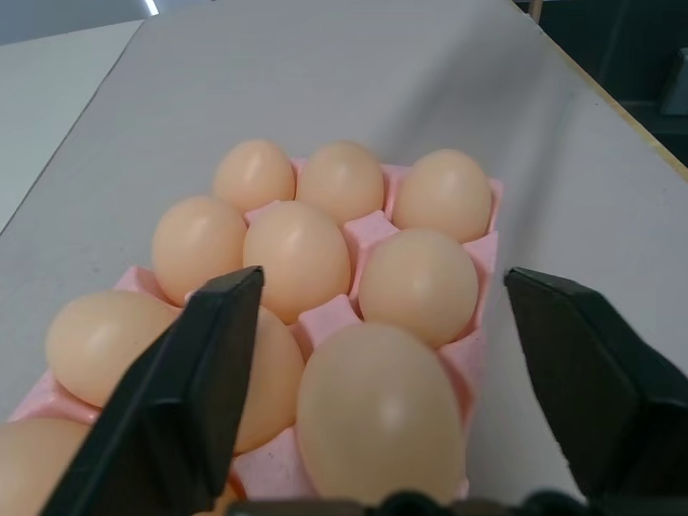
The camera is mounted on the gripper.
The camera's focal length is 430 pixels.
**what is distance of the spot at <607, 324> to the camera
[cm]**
about 7.1 cm

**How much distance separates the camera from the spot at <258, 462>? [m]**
about 0.107 m

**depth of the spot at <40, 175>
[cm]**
about 29.2 cm

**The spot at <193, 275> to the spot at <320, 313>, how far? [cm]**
about 5.0 cm

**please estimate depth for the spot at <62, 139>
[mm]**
about 319 mm

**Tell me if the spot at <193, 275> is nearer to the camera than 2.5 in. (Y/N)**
N

